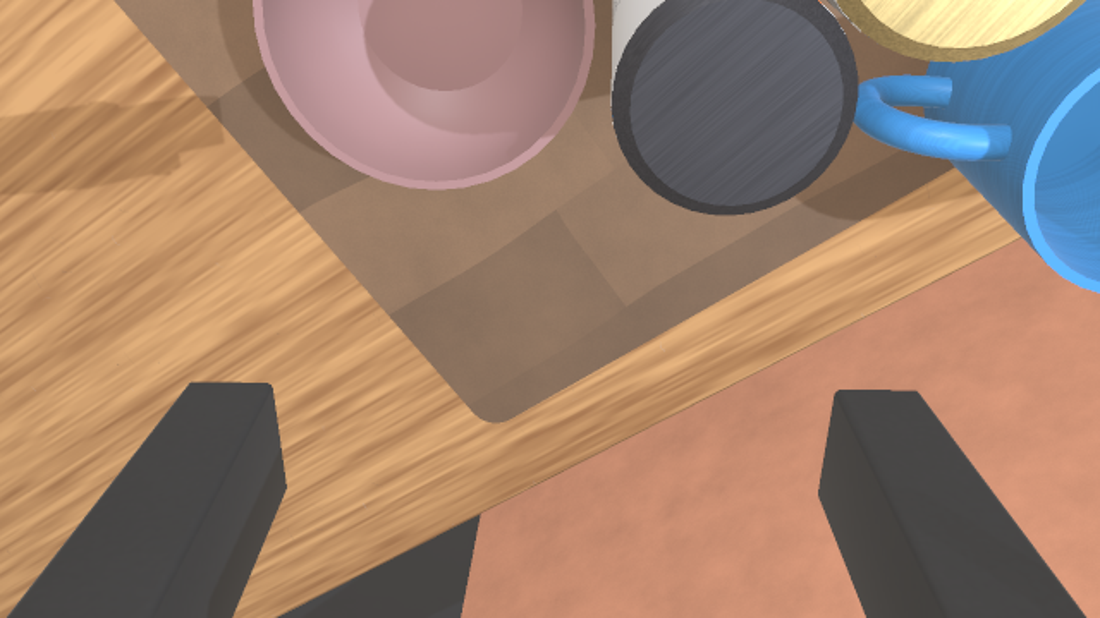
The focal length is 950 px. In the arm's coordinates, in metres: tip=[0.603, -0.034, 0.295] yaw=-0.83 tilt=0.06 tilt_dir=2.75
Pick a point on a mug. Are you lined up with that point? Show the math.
Mug: pixel (1016, 134)
Going straight down, the gripper lands at: (592, 41)
Error right in the picture ≈ 0.116 m
Error up in the picture ≈ -0.013 m
Picture right, in the arm's axes = (cos(yaw), sin(yaw)) = (cos(-0.83), sin(-0.83)) = (0.675, -0.738)
Picture up, in the arm's axes = (-sin(yaw), cos(yaw)) = (0.738, 0.675)
Move = error right · picture right + error up · picture up = 0.116 · (0.675, -0.738) + (-0.013) · (0.738, 0.675) = (0.069, -0.094) m
Goal = tip + move = (0.603, -0.034) + (0.069, -0.094) = (0.672, -0.128) m
Distance to move = √(0.069² + (-0.094)²) = 0.117 m
Lined up (within 0.02 m)? 0.117 ≥ 0.02, so no
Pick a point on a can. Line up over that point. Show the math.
Can: pixel (731, 98)
Going straight down, the gripper lands at: (592, 41)
Error right in the picture ≈ 0.032 m
Error up in the picture ≈ 0.010 m, ignoring height (the point only appears below the landing spot because of the viewpoint)
Picture right, in the arm's axes = (cos(yaw), sin(yaw)) = (cos(-0.83), sin(-0.83)) = (0.675, -0.738)
Picture up, in the arm's axes = (-sin(yaw), cos(yaw)) = (0.738, 0.675)
Move = error right · picture right + error up · picture up = 0.032 · (0.675, -0.738) + 0.010 · (0.738, 0.675) = (0.029, -0.017) m
Goal = tip + move = (0.603, -0.034) + (0.029, -0.017) = (0.632, -0.051) m
Distance to move = √(0.029² + (-0.017)²) = 0.034 m
Lined up before moving (within 0.02 m)? 0.034 ≥ 0.02, so no
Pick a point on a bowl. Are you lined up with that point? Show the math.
Bowl: pixel (428, 81)
Going straight down, the gripper lands at: (592, 41)
Error right in the picture ≈ -0.057 m
Error up in the picture ≈ -0.022 m
Picture right, in the arm's axes = (cos(yaw), sin(yaw)) = (cos(-0.83), sin(-0.83)) = (0.675, -0.738)
Picture up, in the arm's axes = (-sin(yaw), cos(yaw)) = (0.738, 0.675)
Move = error right · picture right + error up · picture up = -0.057 · (0.675, -0.738) + (-0.022) · (0.738, 0.675) = (-0.055, 0.027) m
Goal = tip + move = (0.603, -0.034) + (-0.055, 0.027) = (0.548, -0.007) m
Distance to move = √((-0.055)² + 0.027²) = 0.061 m
Lined up (within 0.02 m)? 0.061 ≥ 0.02, so no
